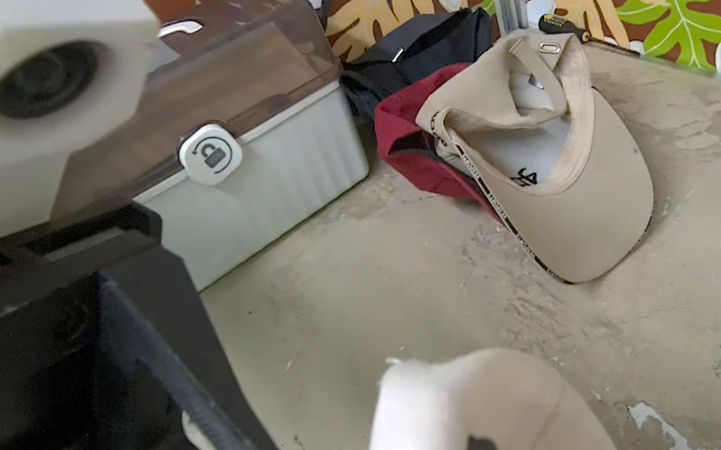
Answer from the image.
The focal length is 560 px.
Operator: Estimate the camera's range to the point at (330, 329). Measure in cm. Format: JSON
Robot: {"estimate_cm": 54.1}
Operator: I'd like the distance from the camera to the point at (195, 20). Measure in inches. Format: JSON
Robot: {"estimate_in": 24.4}
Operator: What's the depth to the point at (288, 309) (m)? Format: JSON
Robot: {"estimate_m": 0.581}
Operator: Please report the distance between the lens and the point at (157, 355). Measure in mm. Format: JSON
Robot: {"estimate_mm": 151}
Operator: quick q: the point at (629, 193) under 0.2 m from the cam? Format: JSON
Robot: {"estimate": false}
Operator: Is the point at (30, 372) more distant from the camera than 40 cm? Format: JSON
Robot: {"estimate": false}
